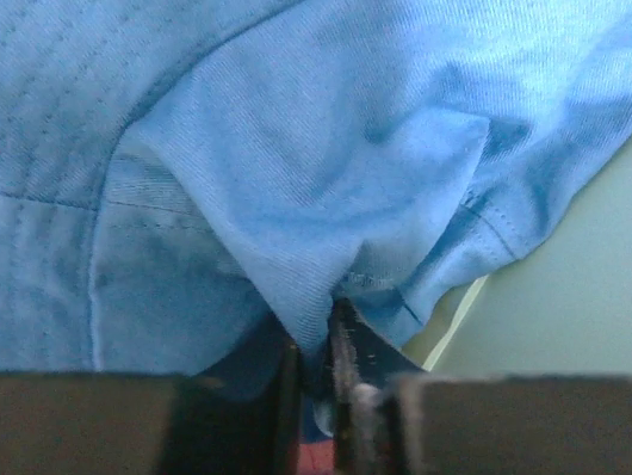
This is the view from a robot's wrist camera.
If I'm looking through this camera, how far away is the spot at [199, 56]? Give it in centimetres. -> Roughly 10.7 centimetres from the viewpoint.
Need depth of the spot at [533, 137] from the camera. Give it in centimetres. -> Its depth is about 12.9 centimetres.
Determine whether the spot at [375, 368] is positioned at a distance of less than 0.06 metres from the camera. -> No
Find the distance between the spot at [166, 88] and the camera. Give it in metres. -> Somewhere near 0.106 metres.
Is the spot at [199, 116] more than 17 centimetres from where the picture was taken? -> No
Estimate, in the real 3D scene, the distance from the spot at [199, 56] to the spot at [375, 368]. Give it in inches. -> They're about 3.1 inches apart.
